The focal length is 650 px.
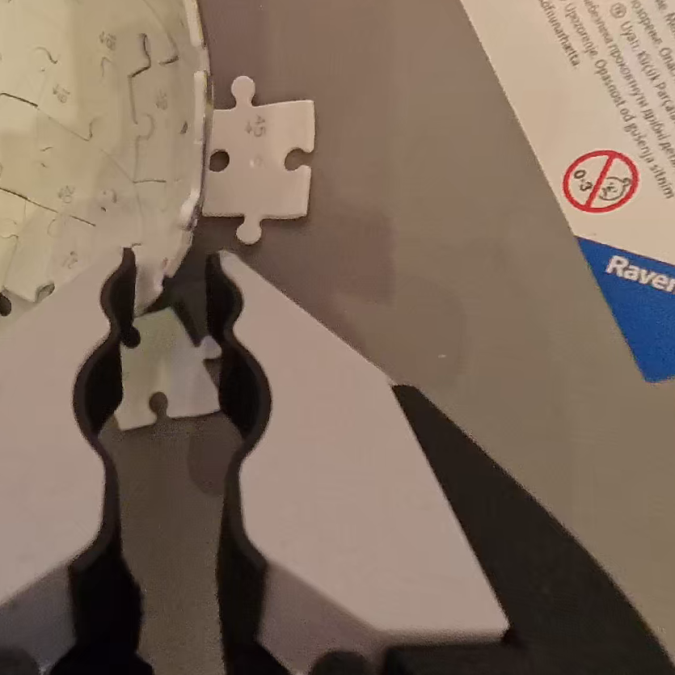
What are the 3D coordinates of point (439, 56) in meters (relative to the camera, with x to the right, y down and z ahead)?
(0.018, -0.061, 0.148)

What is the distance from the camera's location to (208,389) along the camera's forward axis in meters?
0.155

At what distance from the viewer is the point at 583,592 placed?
3.02 inches

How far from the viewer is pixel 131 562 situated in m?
0.157

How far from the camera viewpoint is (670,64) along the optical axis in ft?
0.455

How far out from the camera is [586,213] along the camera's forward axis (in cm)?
14.0

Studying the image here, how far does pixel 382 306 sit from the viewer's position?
148mm

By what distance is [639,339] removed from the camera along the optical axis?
13.7 centimetres

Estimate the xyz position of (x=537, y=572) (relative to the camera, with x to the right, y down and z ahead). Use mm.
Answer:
(19, 25, 78)

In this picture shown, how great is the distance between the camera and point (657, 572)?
0.440ft

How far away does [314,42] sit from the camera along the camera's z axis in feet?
0.506

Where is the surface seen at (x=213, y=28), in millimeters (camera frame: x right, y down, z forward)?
(-33, -79, 161)
